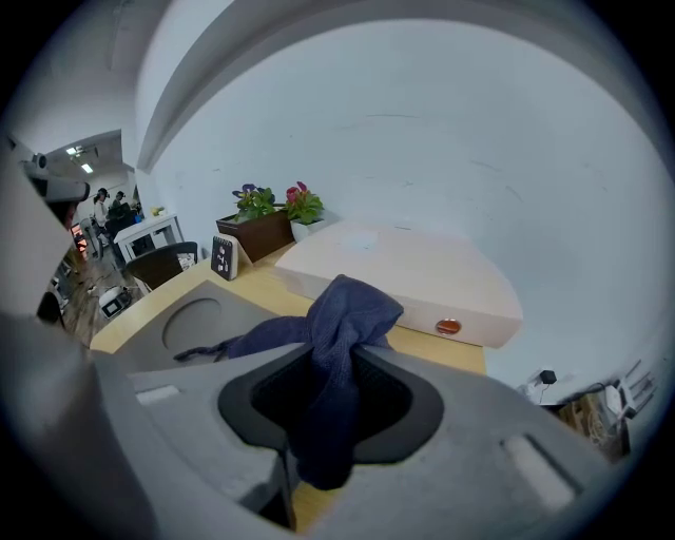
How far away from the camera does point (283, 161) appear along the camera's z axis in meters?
0.403

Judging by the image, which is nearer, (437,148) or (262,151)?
(437,148)

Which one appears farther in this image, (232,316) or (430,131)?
(430,131)

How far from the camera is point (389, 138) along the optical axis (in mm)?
270

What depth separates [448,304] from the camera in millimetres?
141

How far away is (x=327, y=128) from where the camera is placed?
1.018 ft

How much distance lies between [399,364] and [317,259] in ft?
0.564

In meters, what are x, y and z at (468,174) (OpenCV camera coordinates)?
(0.265, -0.181, 0.232)

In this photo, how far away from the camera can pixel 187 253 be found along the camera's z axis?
81.6 cm

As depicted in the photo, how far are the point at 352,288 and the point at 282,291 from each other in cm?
17.7

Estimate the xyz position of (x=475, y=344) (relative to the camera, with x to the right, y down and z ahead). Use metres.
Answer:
(0.170, 0.095, 0.143)

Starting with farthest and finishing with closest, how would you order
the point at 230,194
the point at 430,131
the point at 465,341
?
the point at 230,194 > the point at 430,131 > the point at 465,341

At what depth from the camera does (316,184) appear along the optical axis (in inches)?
15.50

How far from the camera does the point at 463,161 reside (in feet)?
0.742

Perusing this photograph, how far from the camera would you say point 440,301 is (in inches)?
5.70

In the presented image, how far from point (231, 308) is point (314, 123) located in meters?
0.435

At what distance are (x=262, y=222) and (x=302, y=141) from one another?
0.790 ft

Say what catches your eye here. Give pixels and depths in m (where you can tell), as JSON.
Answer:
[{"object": "cloth", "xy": [340, 315], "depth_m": 0.108}, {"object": "grey box", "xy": [180, 322]}]
